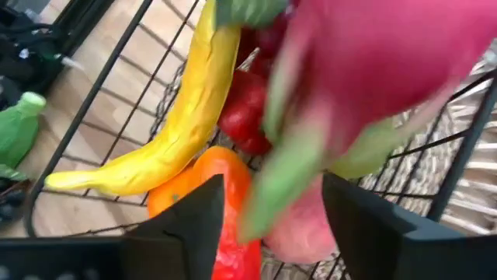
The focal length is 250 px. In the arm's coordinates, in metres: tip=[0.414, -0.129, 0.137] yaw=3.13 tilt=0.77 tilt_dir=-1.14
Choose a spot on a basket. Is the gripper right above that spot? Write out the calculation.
Basket: pixel (415, 181)
Going straight down, the gripper lands at: (305, 195)
Gap right in the picture ~ 0.077 m
Gap up in the picture ~ 0.016 m
Picture right, in the arm's axes = (cos(yaw), sin(yaw)) = (cos(3.13), sin(3.13)) = (-1.000, 0.012)
Picture up, in the arm's axes = (-sin(yaw), cos(yaw)) = (-0.012, -1.000)
Move = gap right * picture right + gap up * picture up = 0.077 * (-1.000, 0.012) + 0.016 * (-0.012, -1.000) = (-0.077, -0.015) m
New position = tip + move = (0.414, -0.129) + (-0.077, -0.015) = (0.337, -0.144) m
Length of the move = sqrt((-0.077)**2 + (-0.015)**2) = 0.078 m
Lined up (within 0.02 m)? 0.078 >= 0.02, so no
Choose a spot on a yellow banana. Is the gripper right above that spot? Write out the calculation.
Yellow banana: pixel (138, 171)
Going straight down, the gripper lands at: (305, 195)
Gap right in the picture ~ -0.123 m
Gap up in the picture ~ 0.021 m
Picture right, in the arm's axes = (cos(yaw), sin(yaw)) = (cos(3.13), sin(3.13)) = (-1.000, 0.012)
Picture up, in the arm's axes = (-sin(yaw), cos(yaw)) = (-0.012, -1.000)
Move = gap right * picture right + gap up * picture up = -0.123 * (-1.000, 0.012) + 0.021 * (-0.012, -1.000) = (0.123, -0.022) m
New position = tip + move = (0.414, -0.129) + (0.123, -0.022) = (0.537, -0.151) m
Length of the move = sqrt(0.123**2 + (-0.022)**2) = 0.125 m
Lined up (within 0.02 m)? 0.125 >= 0.02, so no
